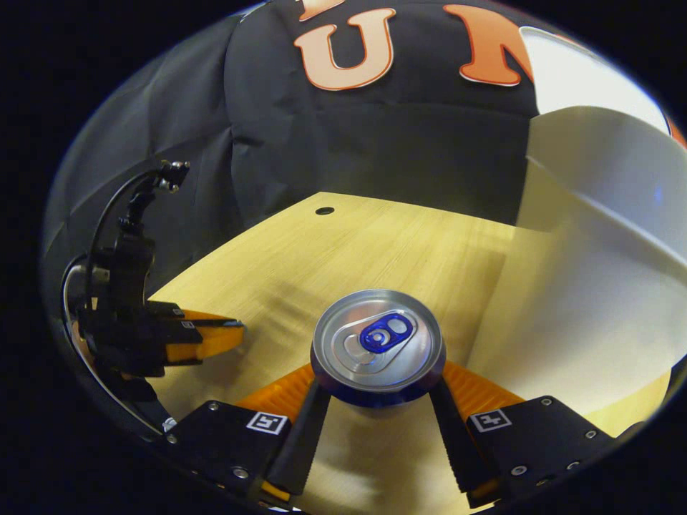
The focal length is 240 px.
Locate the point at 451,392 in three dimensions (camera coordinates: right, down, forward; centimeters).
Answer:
(5.1, 7.7, 8.6)

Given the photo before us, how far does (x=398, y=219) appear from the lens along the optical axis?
1.565 ft

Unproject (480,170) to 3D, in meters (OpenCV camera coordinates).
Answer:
(0.289, -0.220, 0.398)

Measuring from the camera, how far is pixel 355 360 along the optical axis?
9.3 cm

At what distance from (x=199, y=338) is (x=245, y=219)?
57.6 cm

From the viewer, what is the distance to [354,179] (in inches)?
22.00

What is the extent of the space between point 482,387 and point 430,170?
48.8 centimetres

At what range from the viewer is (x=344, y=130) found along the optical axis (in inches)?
18.37

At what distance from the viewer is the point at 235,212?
2.204 feet

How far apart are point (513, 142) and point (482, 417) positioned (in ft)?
1.70

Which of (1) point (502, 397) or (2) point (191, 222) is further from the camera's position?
(2) point (191, 222)

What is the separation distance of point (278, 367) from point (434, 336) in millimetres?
214

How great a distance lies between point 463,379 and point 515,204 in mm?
496

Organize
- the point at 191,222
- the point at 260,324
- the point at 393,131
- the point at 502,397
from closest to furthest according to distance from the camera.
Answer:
the point at 502,397
the point at 260,324
the point at 393,131
the point at 191,222

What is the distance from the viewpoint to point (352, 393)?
0.281 ft

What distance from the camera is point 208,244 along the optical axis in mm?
684

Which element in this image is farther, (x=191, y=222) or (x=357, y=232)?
(x=191, y=222)

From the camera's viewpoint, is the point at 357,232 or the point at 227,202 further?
the point at 227,202

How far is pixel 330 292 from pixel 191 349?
21.1 cm

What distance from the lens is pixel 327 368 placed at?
0.306ft

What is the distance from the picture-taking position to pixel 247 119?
0.48 m

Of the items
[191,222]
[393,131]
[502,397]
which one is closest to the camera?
[502,397]

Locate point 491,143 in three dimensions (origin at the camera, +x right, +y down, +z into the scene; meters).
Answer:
(0.296, -0.277, 0.345)
